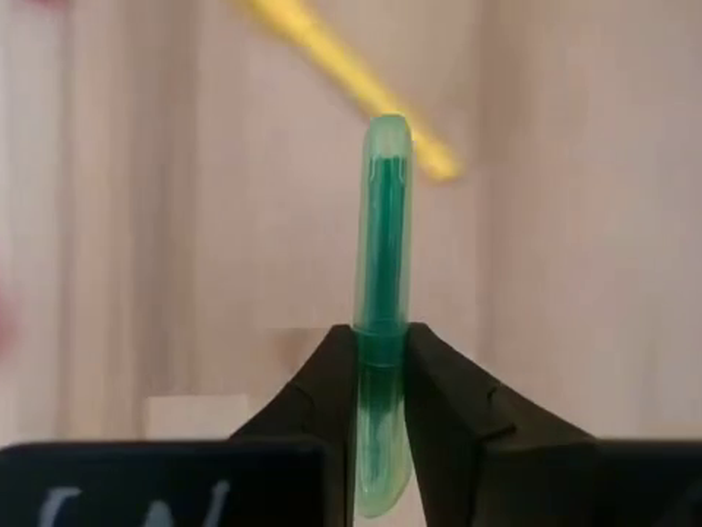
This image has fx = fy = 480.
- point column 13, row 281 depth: 17.9 centimetres
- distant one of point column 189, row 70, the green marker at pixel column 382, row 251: point column 189, row 70
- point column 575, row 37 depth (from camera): 19.3 centimetres
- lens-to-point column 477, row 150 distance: 19.1 centimetres
